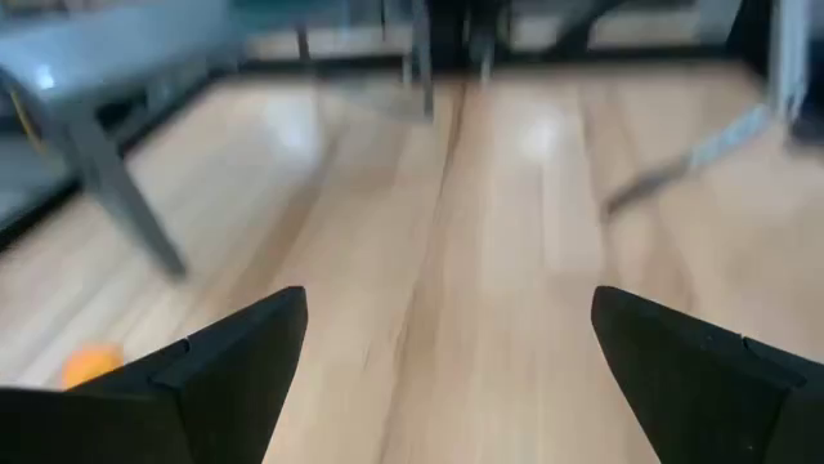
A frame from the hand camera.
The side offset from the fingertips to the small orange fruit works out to 20.4 cm to the left.
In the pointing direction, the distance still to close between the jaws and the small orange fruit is 11.1 cm.
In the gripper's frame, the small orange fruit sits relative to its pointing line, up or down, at 10.0 cm down.
